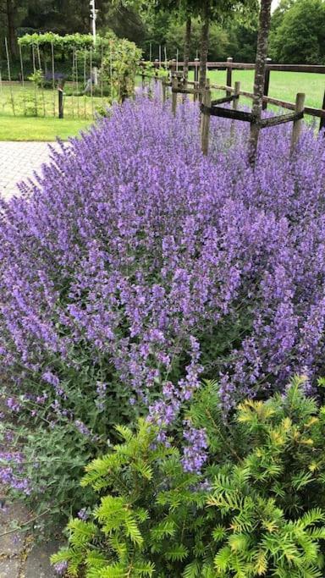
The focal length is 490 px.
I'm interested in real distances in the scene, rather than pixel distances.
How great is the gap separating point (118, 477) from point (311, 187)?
11.5 ft

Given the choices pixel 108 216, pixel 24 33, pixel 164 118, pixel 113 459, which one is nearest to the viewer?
pixel 113 459

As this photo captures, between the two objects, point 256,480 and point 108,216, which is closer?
point 256,480

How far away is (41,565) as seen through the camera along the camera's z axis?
2.07 m

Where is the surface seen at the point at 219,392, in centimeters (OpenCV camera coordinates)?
(23, 41, 194)

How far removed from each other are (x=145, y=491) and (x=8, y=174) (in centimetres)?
815

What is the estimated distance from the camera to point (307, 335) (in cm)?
222

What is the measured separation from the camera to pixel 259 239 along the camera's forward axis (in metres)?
3.07

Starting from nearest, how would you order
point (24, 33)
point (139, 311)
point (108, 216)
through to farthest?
point (139, 311), point (108, 216), point (24, 33)

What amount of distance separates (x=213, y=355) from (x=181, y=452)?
1.77 ft

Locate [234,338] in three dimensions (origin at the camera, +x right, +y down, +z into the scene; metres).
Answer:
(0.40, 0.27, 2.74)

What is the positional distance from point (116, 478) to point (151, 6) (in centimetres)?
923

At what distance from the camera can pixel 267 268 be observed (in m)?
3.18

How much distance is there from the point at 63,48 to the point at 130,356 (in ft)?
98.1

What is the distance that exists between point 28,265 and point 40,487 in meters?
1.61

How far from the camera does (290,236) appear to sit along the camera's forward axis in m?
3.36

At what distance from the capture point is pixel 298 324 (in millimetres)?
2734

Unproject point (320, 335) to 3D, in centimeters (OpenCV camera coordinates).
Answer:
(72, 21, 223)

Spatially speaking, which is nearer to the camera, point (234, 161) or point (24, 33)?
point (234, 161)

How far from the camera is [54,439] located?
6.81ft

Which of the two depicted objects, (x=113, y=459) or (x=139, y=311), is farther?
(x=139, y=311)

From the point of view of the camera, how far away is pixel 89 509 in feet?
6.09

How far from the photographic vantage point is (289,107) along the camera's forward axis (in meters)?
6.87
